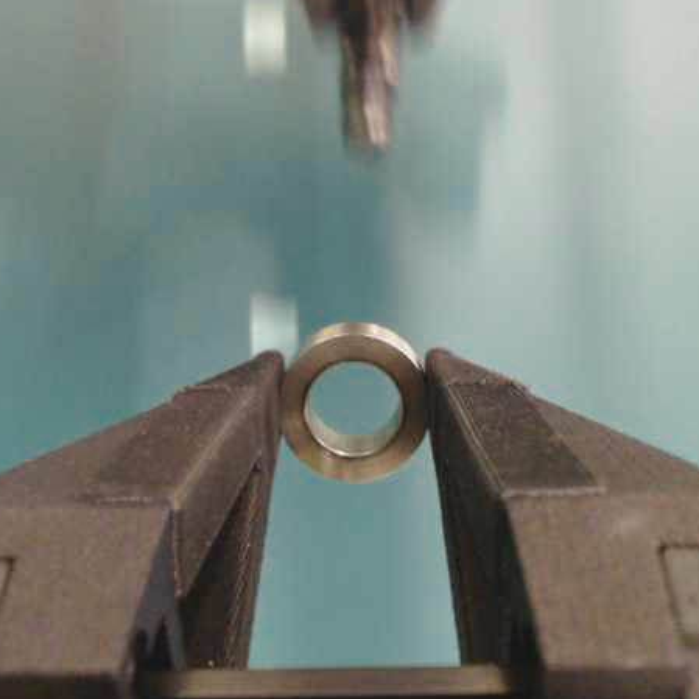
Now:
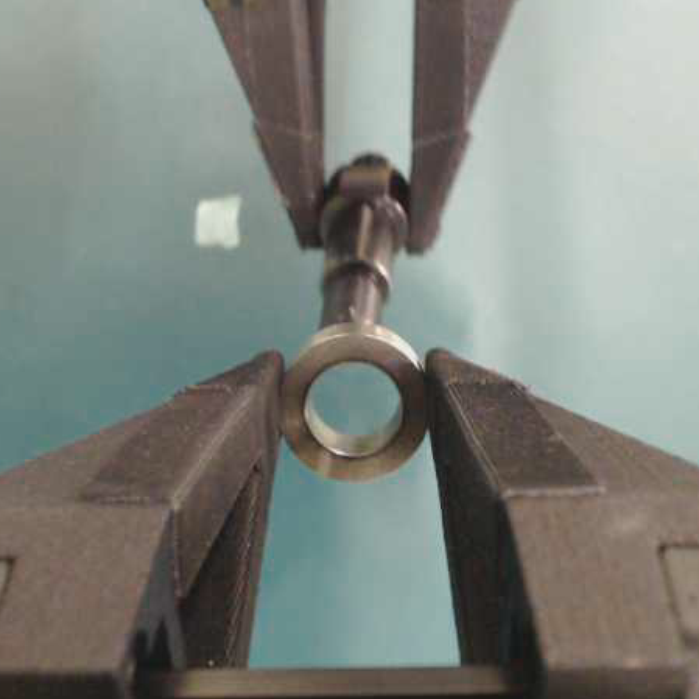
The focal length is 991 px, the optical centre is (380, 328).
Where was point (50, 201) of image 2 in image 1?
[111, 63]
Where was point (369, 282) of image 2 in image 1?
moved
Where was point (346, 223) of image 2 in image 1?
moved
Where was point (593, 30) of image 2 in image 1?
out of view
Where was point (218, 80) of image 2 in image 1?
out of view
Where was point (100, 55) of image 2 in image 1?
out of view
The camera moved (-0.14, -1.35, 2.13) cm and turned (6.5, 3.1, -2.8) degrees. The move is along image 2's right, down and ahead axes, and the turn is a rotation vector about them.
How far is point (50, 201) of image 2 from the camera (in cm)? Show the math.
In image 1: (111, 63)
Lens distortion: small
Without the rotation = (111, 63) rotated by (-6.5, -3.1, 2.8) degrees = (70, 163)
Parallax in y = 163 - 201 = -38 px
Pixels from centre = 163 - 328 = -165 px
Depth = (focal length * move down - pixels from centre * move ahead) / parallax = (991 * (-1.35) - (-165) * 2.13) / (-38) = (-1337.85 - (-351.45)) / (-38) = -986.4 / (-38) = 26.0 cm
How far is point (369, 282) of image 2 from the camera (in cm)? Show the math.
In image 1: it moved, so can't triangulate
Estimated depth: about 14.1 cm
